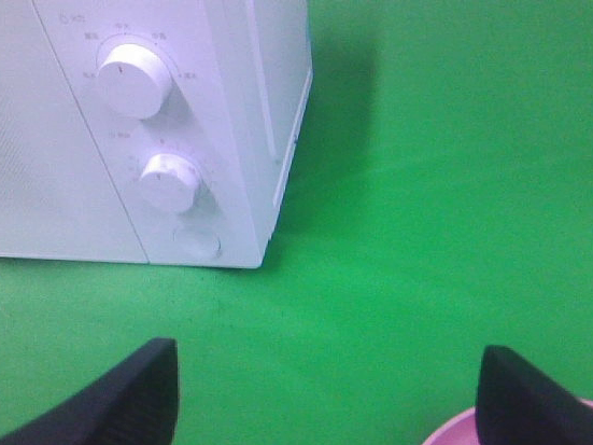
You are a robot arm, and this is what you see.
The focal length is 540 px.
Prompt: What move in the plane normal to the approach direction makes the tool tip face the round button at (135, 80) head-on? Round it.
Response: 10 cm to the left, 5 cm up

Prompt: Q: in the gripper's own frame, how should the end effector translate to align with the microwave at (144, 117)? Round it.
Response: 10 cm to the left, 3 cm up

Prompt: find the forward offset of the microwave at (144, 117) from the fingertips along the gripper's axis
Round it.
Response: 21 cm

